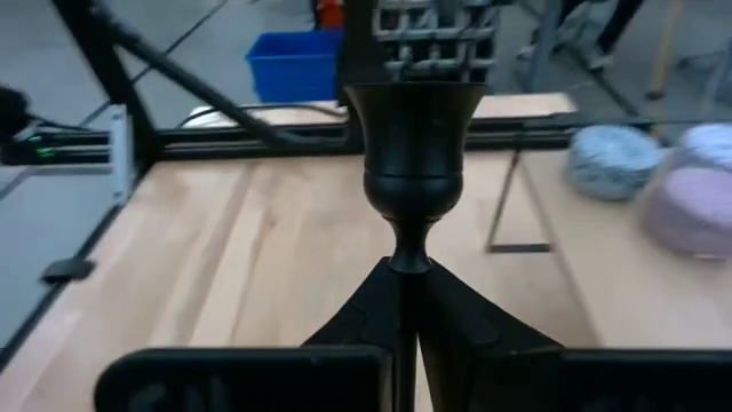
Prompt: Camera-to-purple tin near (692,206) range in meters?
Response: 0.235

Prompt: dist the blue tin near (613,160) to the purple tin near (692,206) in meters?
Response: 0.058

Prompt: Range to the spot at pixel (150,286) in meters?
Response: 0.442

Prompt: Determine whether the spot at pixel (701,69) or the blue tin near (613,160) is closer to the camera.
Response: blue tin near (613,160)

